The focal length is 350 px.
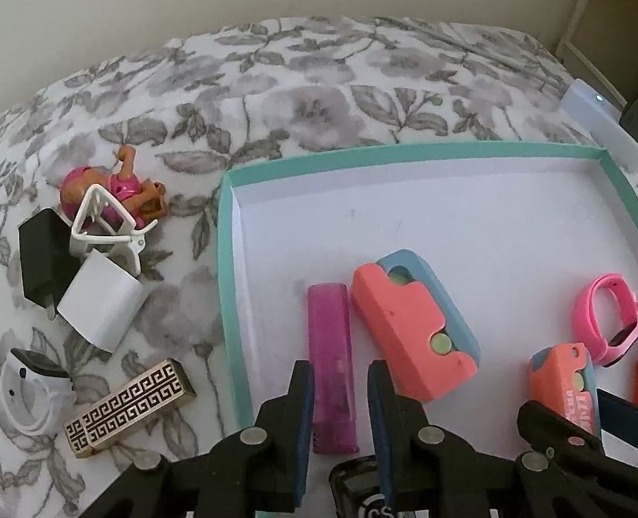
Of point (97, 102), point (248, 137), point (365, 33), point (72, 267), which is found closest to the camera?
point (72, 267)

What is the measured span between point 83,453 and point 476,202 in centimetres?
26.9

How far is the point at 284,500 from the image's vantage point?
0.062 meters

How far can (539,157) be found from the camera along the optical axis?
0.202 metres

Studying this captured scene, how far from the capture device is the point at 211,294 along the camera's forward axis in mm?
176

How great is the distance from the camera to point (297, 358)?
158 millimetres

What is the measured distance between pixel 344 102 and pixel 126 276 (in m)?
0.188

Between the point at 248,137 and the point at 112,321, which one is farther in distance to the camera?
the point at 248,137

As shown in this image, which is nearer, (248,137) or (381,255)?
(381,255)

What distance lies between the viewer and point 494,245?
0.185 m

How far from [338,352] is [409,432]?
0.075 m

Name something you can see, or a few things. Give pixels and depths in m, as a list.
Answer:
- orange-and-blue carrot knife toy (563, 391): 0.119 m
- purple stick (331, 363): 0.148 m

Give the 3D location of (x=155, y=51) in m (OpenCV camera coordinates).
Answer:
(-0.189, -0.241, 0.311)

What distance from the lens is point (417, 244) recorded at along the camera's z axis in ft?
0.607

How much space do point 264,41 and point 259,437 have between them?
0.354 metres

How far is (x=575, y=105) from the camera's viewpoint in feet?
0.814

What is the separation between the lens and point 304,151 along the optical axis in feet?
0.727

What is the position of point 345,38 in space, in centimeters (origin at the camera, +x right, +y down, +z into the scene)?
(2.4, -22.7, 30.0)
